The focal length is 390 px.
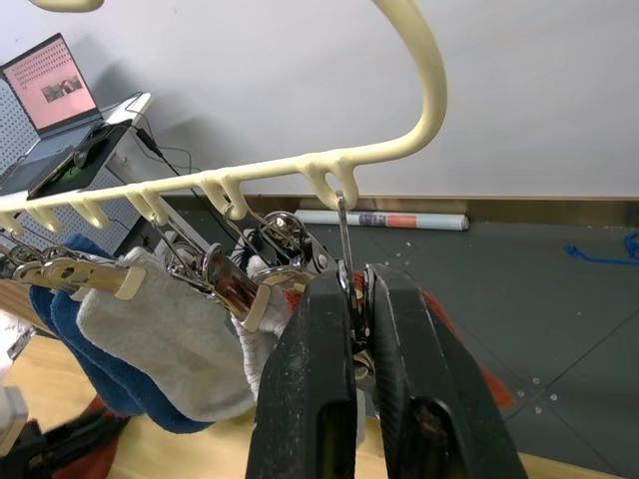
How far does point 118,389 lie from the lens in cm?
29.0

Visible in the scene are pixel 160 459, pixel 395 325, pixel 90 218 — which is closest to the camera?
pixel 395 325

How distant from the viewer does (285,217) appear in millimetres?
132

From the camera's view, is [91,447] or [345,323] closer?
[345,323]

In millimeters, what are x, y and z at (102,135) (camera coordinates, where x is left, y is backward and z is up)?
(589, -1051, 275)

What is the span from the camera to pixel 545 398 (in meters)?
0.85

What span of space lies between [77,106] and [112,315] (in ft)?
3.83

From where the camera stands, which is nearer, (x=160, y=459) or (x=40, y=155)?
(x=160, y=459)

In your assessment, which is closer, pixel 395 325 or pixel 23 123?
pixel 395 325

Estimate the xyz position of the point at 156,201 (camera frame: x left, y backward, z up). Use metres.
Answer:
(0.058, -0.139, 0.013)

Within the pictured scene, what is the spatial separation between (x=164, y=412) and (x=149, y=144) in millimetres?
925

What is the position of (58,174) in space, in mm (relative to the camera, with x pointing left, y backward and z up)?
(688, -1018, 164)

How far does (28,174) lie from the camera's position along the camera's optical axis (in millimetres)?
1103

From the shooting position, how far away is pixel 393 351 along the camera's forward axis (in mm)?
69

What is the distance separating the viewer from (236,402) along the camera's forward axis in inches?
12.93

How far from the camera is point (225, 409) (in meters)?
0.32

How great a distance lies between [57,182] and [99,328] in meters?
0.98

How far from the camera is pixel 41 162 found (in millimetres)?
1128

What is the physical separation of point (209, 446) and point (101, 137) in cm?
95.5

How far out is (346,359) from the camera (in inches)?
2.54

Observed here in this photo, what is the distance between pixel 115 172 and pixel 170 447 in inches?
36.32

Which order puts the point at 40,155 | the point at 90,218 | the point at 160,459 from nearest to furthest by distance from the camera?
1. the point at 90,218
2. the point at 160,459
3. the point at 40,155
